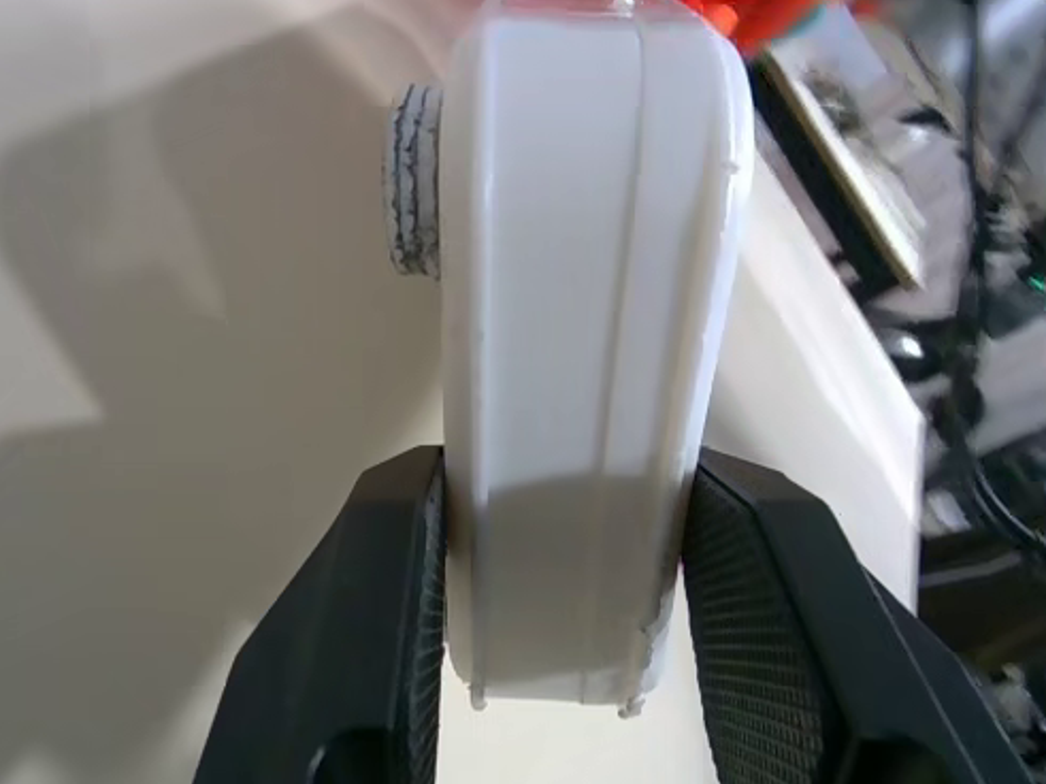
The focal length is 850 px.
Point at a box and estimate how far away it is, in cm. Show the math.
Location: (582, 327)
Edge pixels: (442, 327), (721, 339)
Apparent size = √((721 - 442)² + (339 - 327)²) = 279 px
Physical size ≈ 2.7 cm
Distance from the camera = focal length × physical size / apparent size = 850 × 2.7 / 279 = 8.2 cm
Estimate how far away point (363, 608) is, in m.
0.069
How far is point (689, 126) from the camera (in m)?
0.077
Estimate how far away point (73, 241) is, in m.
0.130
